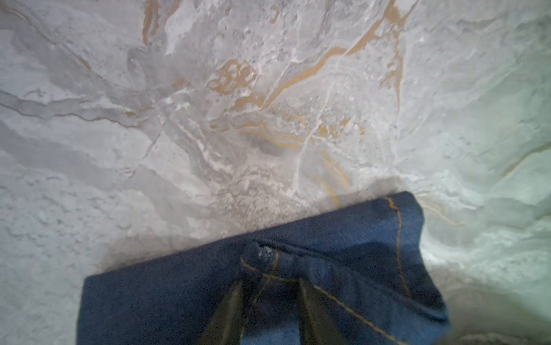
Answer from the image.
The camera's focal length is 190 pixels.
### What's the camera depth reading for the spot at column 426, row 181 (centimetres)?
About 10.6 cm.

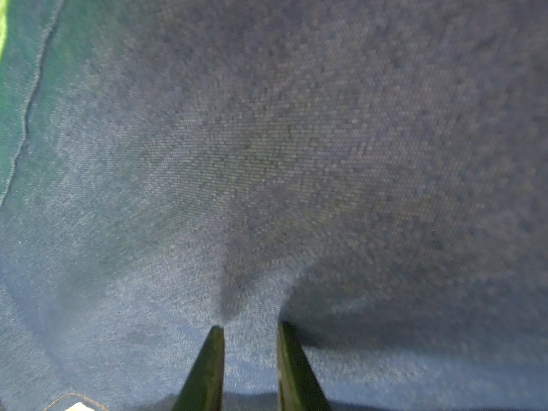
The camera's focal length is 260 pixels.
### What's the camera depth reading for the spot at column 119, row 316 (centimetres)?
About 13.2 cm.

